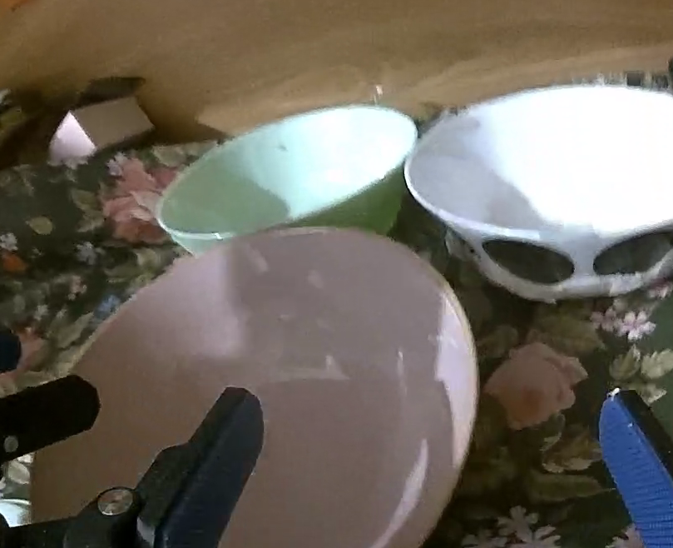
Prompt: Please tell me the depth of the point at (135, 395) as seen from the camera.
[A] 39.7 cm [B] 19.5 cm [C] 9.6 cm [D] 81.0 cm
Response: [B]

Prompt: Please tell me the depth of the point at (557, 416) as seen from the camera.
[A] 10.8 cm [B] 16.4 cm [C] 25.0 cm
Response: [B]

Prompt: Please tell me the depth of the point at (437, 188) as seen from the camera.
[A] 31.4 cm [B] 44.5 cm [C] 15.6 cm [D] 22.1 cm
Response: [D]

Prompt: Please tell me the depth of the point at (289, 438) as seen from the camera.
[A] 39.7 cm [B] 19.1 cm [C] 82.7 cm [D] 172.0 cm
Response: [B]

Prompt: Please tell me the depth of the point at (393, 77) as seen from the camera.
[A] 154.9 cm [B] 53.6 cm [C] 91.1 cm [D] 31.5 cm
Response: [D]

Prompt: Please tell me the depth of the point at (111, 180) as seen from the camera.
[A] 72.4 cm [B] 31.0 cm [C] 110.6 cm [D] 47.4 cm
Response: [B]

